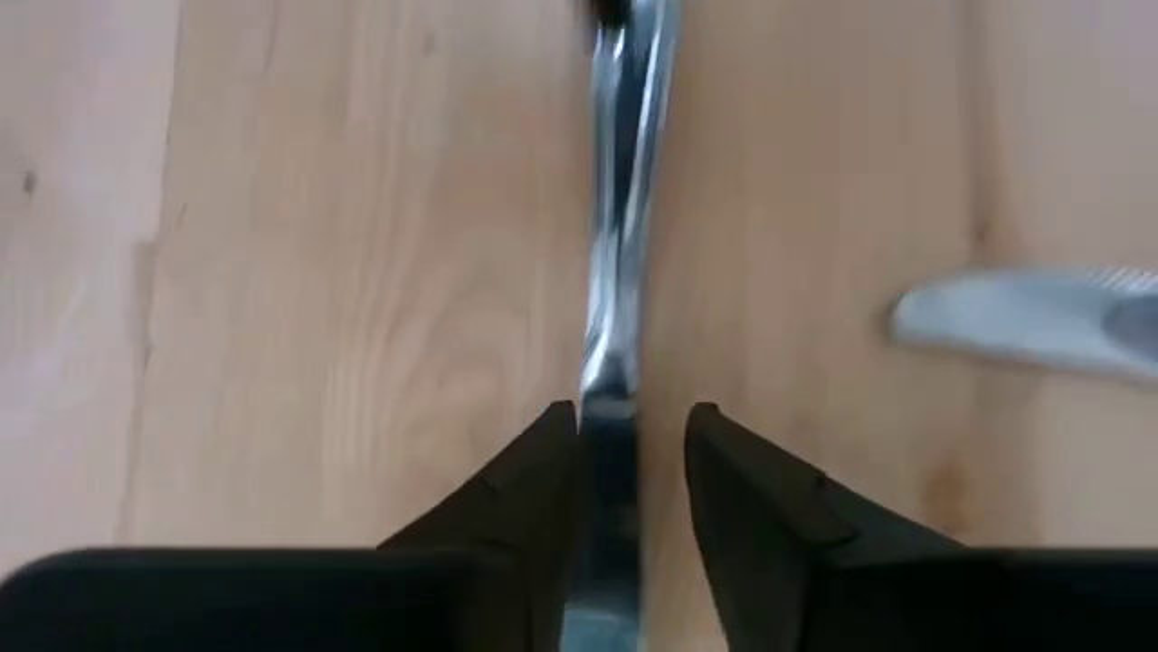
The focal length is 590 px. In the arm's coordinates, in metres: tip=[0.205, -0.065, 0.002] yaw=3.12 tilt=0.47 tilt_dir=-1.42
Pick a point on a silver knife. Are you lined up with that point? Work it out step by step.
Silver knife: pixel (1055, 317)
Going straight down, the gripper lands at: (638, 430)
Error right in the picture ≈ 0.085 m
Error up in the picture ≈ 0.023 m
Picture right, in the arm's axes = (cos(yaw), sin(yaw)) = (cos(3.12), sin(3.12)) = (-1.000, 0.022)
Picture up, in the arm's axes = (-sin(yaw), cos(yaw)) = (-0.022, -1.000)
Move = error right × picture right + error up × picture up = 0.085 × (-1.000, 0.022) + 0.023 × (-0.022, -1.000) = (-0.086, -0.021) m
Goal = tip + move = (0.205, -0.065) + (-0.086, -0.021) = (0.119, -0.086) m
Length of the move = √((-0.086)² + (-0.021)²) = 0.089 m
Lined up (within 0.02 m)? 0.089 ≥ 0.02, so no
